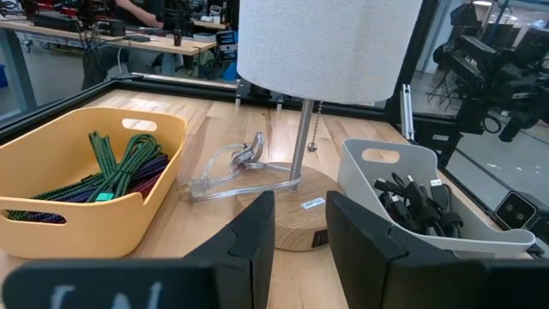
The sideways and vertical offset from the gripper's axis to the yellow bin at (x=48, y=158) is 10.4 in left and 2.0 in down.
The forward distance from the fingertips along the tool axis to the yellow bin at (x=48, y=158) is 7.4 in.
